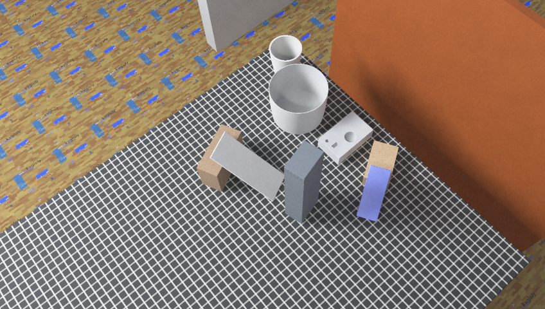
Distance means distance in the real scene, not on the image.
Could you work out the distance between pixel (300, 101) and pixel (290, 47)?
approx. 6 inches

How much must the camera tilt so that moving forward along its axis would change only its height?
approx. 27 deg

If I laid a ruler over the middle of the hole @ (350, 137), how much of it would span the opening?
approx. 1 inch

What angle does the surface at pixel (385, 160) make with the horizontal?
approx. 0 deg

